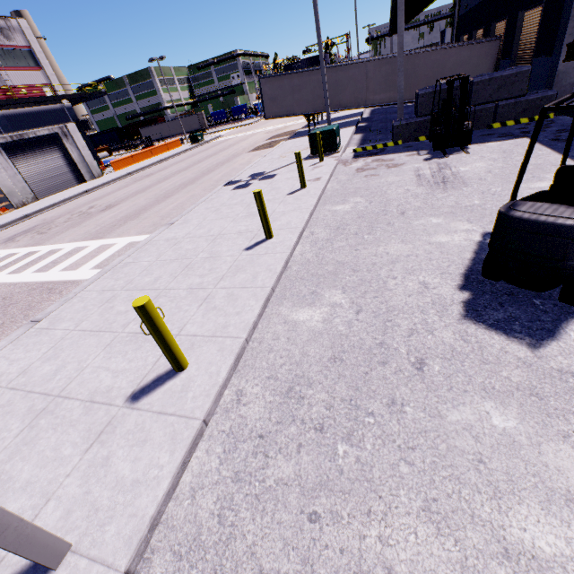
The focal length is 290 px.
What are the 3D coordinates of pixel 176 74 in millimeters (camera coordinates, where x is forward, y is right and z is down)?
(76250, -29428, -56354)

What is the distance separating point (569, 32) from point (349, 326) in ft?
49.7

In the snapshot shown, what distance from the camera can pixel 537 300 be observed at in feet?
12.7

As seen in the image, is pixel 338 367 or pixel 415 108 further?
pixel 415 108

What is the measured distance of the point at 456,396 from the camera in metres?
3.03

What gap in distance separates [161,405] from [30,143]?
102 ft

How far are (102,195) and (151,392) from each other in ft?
70.6

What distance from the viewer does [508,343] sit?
3.43 metres

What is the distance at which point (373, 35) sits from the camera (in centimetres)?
6356

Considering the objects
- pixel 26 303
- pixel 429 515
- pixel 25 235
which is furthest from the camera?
pixel 25 235

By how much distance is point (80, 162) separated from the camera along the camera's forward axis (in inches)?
1068

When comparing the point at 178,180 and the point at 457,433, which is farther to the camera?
the point at 178,180

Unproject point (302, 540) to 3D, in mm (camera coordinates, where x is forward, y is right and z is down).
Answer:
(2340, 128, 2066)

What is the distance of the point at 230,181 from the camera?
13.7 metres

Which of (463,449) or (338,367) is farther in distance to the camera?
(338,367)

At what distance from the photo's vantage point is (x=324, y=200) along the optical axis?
905cm

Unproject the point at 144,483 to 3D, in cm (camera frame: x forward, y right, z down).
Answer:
(284, -141, 195)

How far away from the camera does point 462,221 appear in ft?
20.0

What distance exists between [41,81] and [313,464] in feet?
151

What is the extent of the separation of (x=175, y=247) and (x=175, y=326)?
3.82 metres

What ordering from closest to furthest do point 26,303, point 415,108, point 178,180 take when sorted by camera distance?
1. point 26,303
2. point 415,108
3. point 178,180

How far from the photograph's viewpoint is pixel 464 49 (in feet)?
57.3

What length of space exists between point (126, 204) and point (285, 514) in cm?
1754
